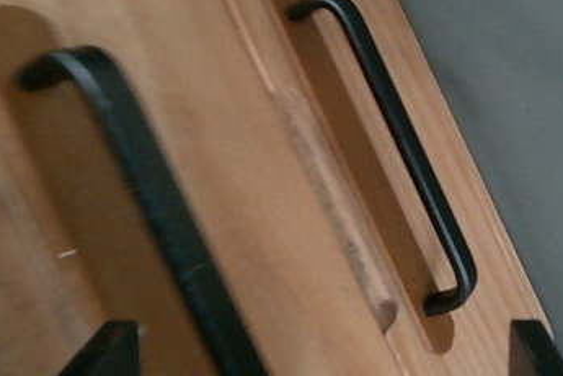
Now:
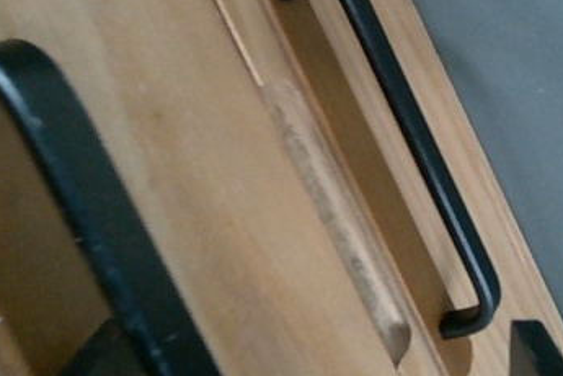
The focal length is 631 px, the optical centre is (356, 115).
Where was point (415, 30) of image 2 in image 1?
[411, 50]
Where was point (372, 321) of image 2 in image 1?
[365, 295]
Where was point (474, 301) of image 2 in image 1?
[453, 284]
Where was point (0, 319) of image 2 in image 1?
[74, 252]
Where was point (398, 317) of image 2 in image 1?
[388, 295]
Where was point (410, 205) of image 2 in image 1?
[401, 200]
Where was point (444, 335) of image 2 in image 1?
[428, 313]
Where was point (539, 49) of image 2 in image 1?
[521, 68]
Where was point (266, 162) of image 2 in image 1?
[276, 155]
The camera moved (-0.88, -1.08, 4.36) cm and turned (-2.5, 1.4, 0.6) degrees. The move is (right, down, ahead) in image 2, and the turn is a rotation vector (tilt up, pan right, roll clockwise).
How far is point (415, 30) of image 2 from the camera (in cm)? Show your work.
Same point in image 1: (411, 50)
Lens distortion: small
Without the rotation = (411, 50) rotated by (2.5, -1.4, -0.6) degrees = (395, 22)
Parallax in x = 395 - 415 = -20 px
Pixels from centre = 395 - 356 = 39 px
Depth = (focal length * move right - pixels from centre * move ahead) / parallax = (631 * (-0.88) - 39 * 4.36) / (-20) = (-555.28 - 170.04) / (-20) = -725.32 / (-20) = 36.3 cm
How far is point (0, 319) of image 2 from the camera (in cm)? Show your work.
Same point in image 1: (74, 252)
Lens distortion: small
Without the rotation = (74, 252) rotated by (2.5, -1.4, -0.6) degrees = (59, 228)
Parallax in y = 228 - 319 = -91 px
Pixels from centre = 228 - 115 = 113 px
Depth = (focal length * move down - pixels from centre * move ahead) / parallax = (631 * (-1.08) - 113 * 4.36) / (-91) = (-681.48 - 492.68) / (-91) = -1174.16 / (-91) = 12.9 cm
